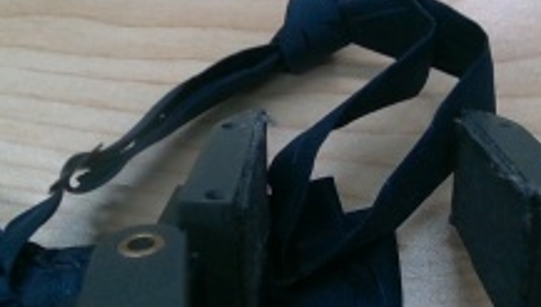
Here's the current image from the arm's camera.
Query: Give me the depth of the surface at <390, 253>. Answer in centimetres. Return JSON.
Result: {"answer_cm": 9.4}
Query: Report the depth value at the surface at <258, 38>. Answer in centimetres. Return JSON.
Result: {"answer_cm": 14.8}
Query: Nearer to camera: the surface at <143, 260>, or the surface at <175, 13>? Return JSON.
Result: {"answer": "surface at <143, 260>"}
